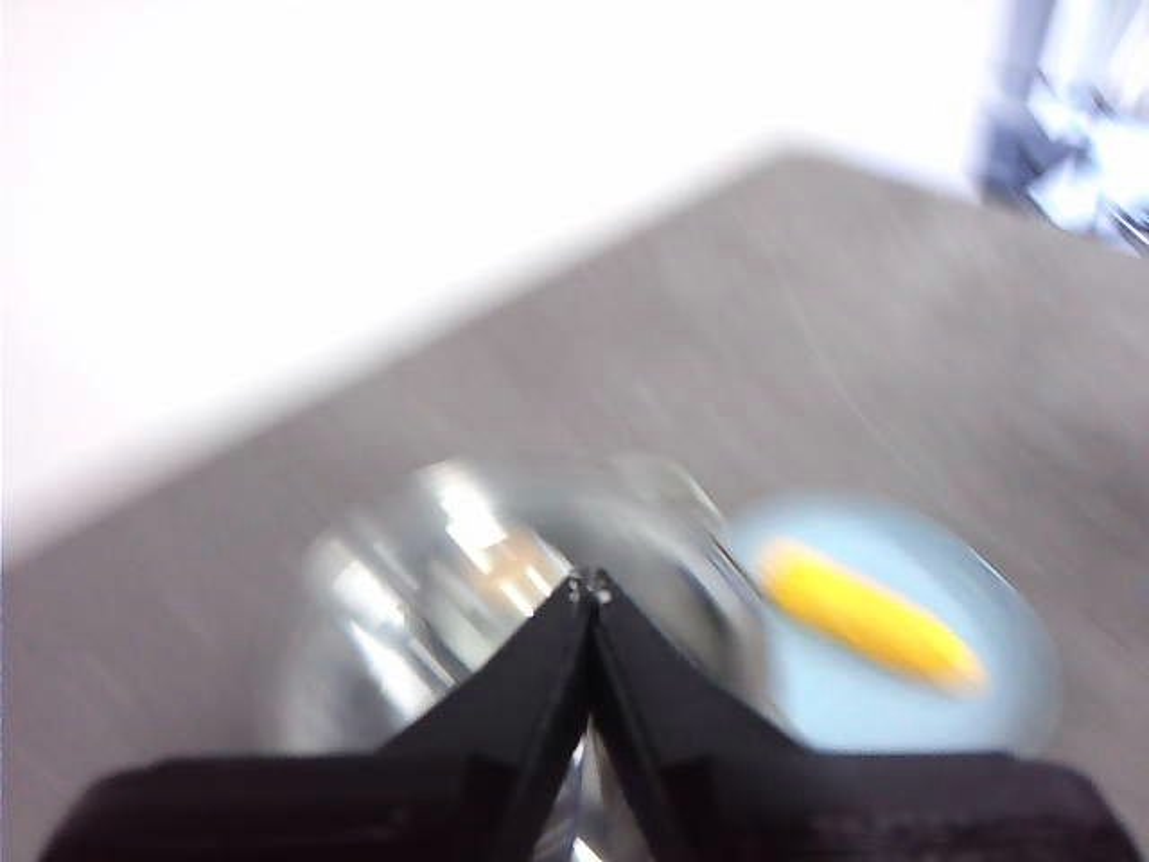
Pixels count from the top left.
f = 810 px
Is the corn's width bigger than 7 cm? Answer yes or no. No.
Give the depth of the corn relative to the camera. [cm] 51.2
